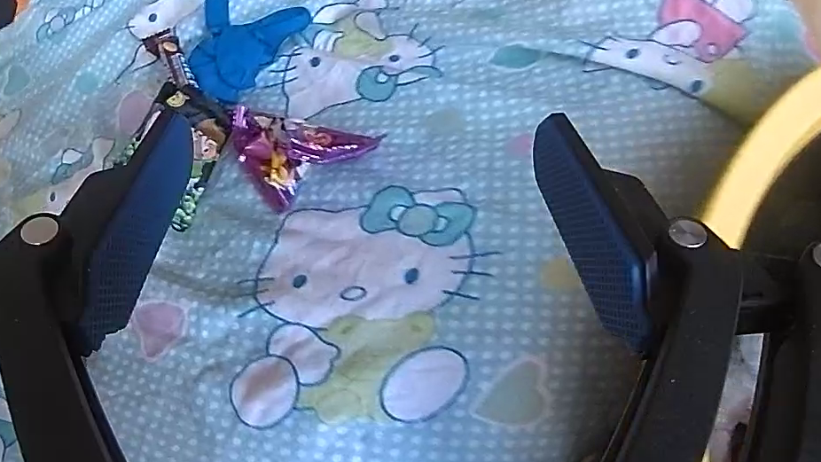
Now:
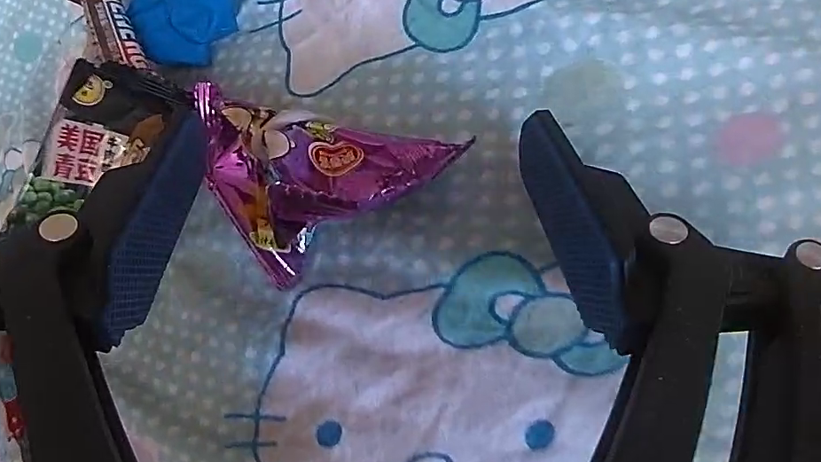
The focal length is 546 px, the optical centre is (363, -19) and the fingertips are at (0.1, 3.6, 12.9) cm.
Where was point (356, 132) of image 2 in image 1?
[329, 129]
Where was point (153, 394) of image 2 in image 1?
[186, 279]
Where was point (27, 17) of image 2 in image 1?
[83, 63]
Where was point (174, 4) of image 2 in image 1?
[222, 62]
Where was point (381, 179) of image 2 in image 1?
[339, 152]
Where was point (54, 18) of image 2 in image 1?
[110, 66]
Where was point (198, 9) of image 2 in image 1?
[236, 67]
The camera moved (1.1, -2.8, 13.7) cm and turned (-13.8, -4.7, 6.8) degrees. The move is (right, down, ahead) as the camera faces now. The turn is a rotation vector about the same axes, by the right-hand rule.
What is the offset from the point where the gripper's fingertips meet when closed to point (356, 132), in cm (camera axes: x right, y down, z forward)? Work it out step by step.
Same point in image 1: (329, 129)
Lens distortion: small
Corrected for the turn = (329, 129) rotated by (13.8, 4.7, -6.8) degrees = (384, -6)
Disparity in y = -6 - 132 = -138 px
Pixels from centre = -6 - (-19) = 13 px
Depth = (focal length * move down - pixels from centre * move ahead) / disparity = (546 * (-2.8) - 13 * 13.7) / (-138) = (-1528.8 - 178.1) / (-138) = -1706.9 / (-138) = 12.4 cm
Right of the camera = (x - centre x) * depth / focal length = (356 - 363) * 12.4 / 546 = -0.2 cm
Down from the camera = (y - centre y) * depth / focal length = (132 - (-19)) * 12.4 / 546 = 3.4 cm
From the fingertips = (right, down, depth) - fingertips = (-0.2, 3.4, 12.4) - (0.1, 3.6, 12.9) = (-0.3, -0.2, -0.5) cm
Between the fingers? yes
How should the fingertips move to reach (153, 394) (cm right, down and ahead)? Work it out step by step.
Same point in image 1: (186, 279)
Lens distortion: too large to triangulate
Depth ≈ 11.4 cm
Right of the camera ≈ -6.0 cm
Down from the camera ≈ 11.9 cm
From the fingertips = (right, down, depth) - fingertips = (-6.0, 11.9, 11.4) - (0.1, 3.6, 12.9) = (-6.1, 8.3, -1.5) cm
Between the fingers? no
